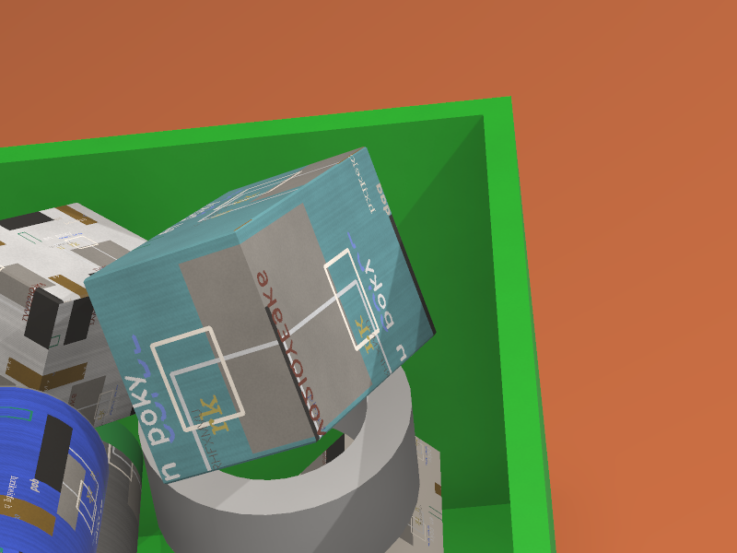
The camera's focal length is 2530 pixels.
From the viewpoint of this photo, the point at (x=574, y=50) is 152 cm away.
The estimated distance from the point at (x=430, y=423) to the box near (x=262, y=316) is 27 cm.
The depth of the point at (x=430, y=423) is 116 cm.
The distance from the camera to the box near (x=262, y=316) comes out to 91 cm.
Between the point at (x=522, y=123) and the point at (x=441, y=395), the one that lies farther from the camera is the point at (x=522, y=123).
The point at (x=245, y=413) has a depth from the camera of 92 cm.
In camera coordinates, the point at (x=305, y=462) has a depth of 117 cm.
